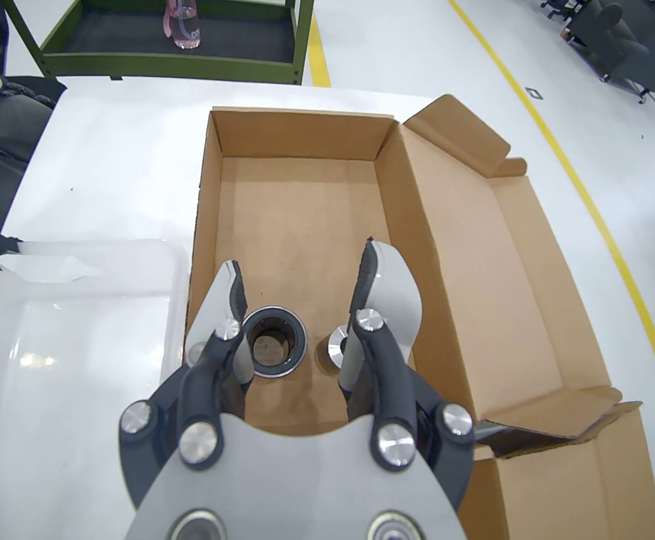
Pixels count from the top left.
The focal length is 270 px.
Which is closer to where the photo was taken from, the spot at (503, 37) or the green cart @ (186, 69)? the green cart @ (186, 69)
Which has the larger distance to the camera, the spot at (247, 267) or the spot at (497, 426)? That would be the spot at (247, 267).
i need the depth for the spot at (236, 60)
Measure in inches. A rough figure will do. About 24 in.
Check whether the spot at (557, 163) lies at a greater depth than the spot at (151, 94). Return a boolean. True
